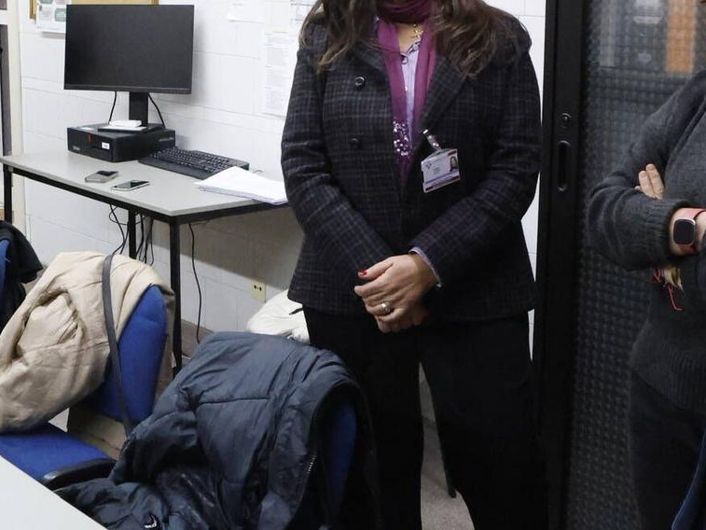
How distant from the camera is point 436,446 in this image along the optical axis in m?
3.92

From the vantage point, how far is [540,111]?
254 centimetres

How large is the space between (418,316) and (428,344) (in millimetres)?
84

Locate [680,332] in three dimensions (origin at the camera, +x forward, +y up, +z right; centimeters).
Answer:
(195, -10, 48)

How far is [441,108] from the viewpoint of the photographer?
2.33m

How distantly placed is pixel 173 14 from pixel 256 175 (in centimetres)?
81

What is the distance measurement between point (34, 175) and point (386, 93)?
2.31 meters

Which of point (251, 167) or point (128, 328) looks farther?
point (251, 167)

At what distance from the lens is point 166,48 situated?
4.49 m

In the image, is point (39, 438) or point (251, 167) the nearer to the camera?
point (39, 438)

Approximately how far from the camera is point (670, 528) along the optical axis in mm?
2022

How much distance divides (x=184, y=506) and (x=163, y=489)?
0.07 meters

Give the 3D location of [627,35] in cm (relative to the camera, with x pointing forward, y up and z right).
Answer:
(266, 48, 56)

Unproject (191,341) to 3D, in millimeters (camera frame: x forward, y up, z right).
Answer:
(4795, -292, -619)

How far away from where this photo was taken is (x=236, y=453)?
2.04 m

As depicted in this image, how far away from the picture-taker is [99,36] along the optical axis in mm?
4621

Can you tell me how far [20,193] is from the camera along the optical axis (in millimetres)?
5935

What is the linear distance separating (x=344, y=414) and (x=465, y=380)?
1.49ft

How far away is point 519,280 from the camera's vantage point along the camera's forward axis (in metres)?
2.40

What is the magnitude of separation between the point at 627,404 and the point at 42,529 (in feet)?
4.43
